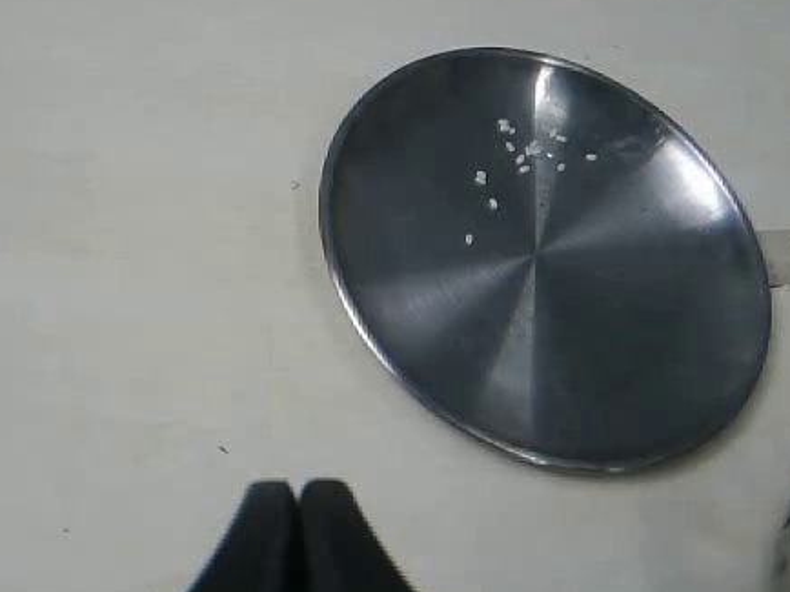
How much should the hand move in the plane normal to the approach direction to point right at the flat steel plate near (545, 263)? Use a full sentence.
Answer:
To center the flat steel plate near (545, 263) on the tool axis, the gripper moves 0.109 metres to the right and 0.044 metres down.
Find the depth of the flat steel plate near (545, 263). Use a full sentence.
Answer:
The camera is separated from the flat steel plate near (545, 263) by 0.385 metres.
